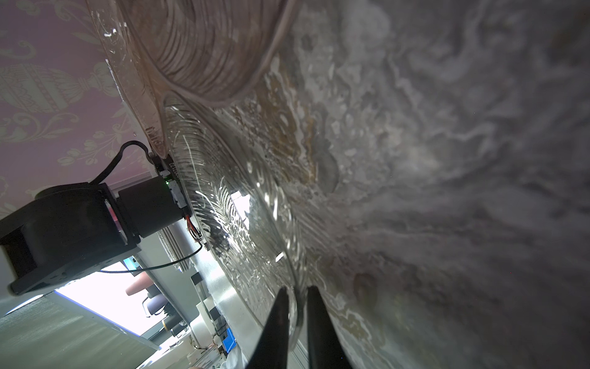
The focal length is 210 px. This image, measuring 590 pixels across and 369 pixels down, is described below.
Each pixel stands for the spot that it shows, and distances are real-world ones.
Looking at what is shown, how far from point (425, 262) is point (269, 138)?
0.228 feet

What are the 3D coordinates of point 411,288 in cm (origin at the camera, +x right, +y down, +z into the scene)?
(3.7, 3.0, 6.6)

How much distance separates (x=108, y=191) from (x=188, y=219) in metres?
0.093

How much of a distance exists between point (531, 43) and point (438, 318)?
0.066m

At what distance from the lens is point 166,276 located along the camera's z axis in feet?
3.531

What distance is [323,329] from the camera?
2.80 inches

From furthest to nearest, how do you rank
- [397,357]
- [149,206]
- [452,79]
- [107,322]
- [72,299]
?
[107,322], [72,299], [149,206], [397,357], [452,79]

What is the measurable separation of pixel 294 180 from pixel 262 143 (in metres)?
0.023

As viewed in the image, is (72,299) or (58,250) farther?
(72,299)

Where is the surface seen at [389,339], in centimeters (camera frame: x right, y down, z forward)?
(3.8, 5.8, 8.5)

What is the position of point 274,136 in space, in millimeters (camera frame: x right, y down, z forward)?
(-8, -19, 88)

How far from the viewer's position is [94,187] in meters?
0.237

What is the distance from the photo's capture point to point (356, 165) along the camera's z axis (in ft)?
0.207

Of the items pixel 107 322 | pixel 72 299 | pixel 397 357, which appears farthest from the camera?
pixel 107 322

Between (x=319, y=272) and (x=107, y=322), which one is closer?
(x=319, y=272)

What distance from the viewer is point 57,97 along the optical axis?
1.237ft

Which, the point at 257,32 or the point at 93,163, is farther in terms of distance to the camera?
the point at 93,163

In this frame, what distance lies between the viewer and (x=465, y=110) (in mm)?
40

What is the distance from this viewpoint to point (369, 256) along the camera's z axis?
0.074m

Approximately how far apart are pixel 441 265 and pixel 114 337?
1874mm

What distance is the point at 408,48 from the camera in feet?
0.137

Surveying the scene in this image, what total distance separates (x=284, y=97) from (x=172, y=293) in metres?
1.499

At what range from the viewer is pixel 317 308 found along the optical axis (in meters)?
0.081
